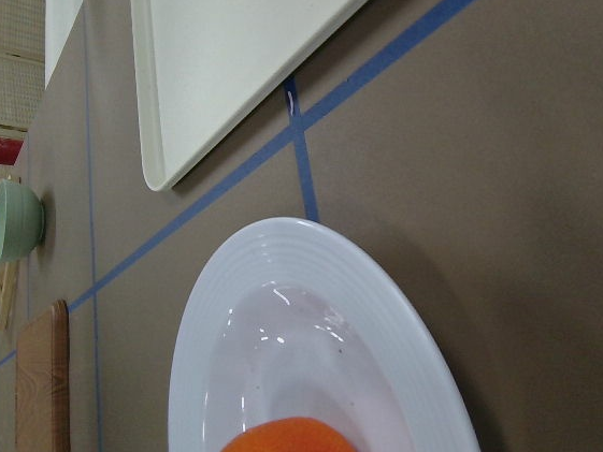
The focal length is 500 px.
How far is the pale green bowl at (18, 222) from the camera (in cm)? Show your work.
True span ≈ 11.8 cm
Opposite edges: (18, 183), (18, 258)
Span in the image = 258 − 183 = 75 px
Depth = focal length × true span / span in the image = 500 × 11.8 / 75 = 78.7 cm
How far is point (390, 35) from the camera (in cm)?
22.4
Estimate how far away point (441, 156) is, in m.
0.200
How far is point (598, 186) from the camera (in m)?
0.153
